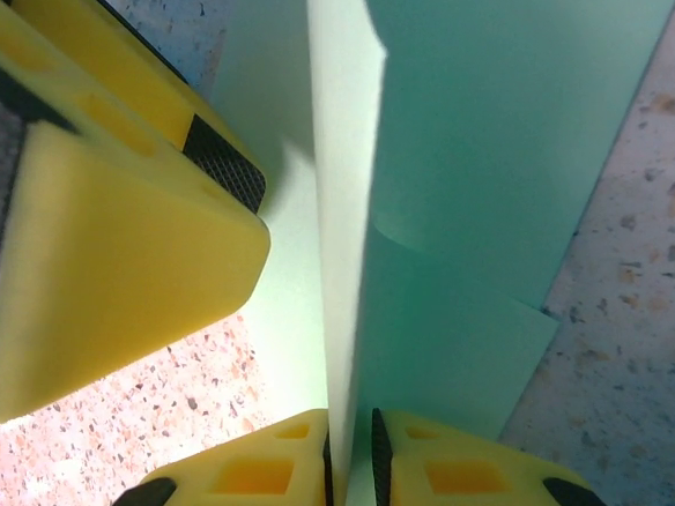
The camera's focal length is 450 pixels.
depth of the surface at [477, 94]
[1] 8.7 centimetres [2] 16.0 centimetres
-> [1]
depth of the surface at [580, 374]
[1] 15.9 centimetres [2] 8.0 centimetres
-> [2]
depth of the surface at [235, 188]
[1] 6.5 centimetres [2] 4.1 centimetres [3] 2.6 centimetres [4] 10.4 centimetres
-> [4]
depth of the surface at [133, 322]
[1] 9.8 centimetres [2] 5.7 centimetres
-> [2]
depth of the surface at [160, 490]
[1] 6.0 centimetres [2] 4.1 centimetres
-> [1]
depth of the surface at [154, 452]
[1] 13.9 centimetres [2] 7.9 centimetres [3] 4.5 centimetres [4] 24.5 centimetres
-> [1]
